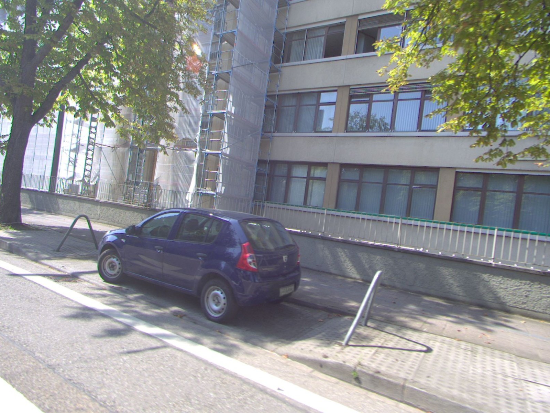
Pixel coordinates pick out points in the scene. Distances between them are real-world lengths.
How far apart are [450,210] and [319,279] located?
416 inches

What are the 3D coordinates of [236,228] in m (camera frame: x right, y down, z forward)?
(-0.55, 0.30, 4.88)

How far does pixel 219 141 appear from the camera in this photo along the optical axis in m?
19.3

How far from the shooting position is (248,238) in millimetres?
4824

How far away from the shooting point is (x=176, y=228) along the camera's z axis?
5.49 metres

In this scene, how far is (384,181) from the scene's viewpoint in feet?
57.7

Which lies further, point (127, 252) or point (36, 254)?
point (36, 254)

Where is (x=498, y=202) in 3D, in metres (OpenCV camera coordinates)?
(10.10, -0.17, 15.05)

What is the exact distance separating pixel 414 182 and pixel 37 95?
1574cm

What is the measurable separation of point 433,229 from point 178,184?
13.3 meters

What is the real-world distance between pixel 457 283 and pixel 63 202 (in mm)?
16674

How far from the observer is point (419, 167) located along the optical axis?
54.9ft

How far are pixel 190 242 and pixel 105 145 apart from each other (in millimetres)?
19225

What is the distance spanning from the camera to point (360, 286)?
776 cm

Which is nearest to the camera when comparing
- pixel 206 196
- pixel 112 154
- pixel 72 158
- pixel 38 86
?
pixel 38 86

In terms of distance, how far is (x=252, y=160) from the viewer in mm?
19458

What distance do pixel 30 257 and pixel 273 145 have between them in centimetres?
1540

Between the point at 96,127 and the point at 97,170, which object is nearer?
the point at 96,127

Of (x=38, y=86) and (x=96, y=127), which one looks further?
(x=96, y=127)

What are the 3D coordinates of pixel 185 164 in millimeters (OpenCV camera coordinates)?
(-5490, -2486, 21164)

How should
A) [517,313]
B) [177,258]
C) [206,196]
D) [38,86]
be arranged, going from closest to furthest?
1. [177,258]
2. [517,313]
3. [38,86]
4. [206,196]

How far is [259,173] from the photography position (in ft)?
72.0

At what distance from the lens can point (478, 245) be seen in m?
14.9
